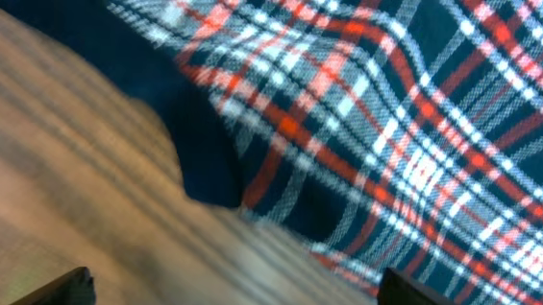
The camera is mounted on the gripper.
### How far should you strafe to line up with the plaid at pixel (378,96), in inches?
Estimate: 2.2 inches to the right.

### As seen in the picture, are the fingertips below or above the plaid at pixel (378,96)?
The fingertips appear below the plaid at pixel (378,96) in the picture.

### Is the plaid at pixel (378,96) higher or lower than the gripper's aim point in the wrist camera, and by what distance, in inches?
The plaid at pixel (378,96) is 1.8 inches up.

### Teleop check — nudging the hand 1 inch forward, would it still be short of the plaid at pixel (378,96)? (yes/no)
yes

